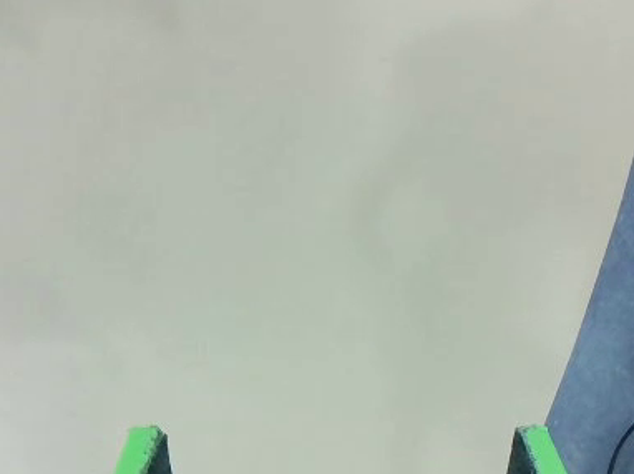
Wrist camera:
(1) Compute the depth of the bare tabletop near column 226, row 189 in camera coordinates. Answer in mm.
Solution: 393
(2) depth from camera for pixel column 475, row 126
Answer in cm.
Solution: 38.6
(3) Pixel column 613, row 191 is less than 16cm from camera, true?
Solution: nope
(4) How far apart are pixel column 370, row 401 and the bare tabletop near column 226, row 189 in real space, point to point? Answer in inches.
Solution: 7.1
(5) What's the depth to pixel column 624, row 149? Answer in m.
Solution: 0.389
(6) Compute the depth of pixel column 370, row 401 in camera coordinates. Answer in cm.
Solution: 42.2
